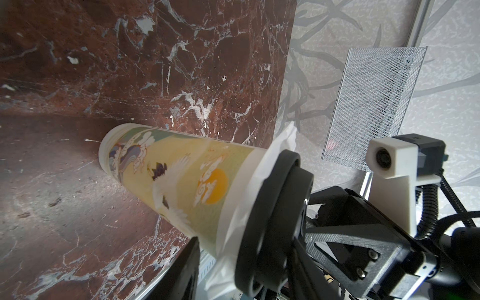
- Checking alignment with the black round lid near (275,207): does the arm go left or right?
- Right
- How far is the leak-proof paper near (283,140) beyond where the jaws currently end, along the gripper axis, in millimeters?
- 35 mm
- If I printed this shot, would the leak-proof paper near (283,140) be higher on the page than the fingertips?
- Yes
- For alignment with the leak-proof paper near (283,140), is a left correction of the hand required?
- No
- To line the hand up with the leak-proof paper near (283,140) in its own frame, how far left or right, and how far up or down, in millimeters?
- Right 28 mm and up 45 mm
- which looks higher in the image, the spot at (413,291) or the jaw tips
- The jaw tips
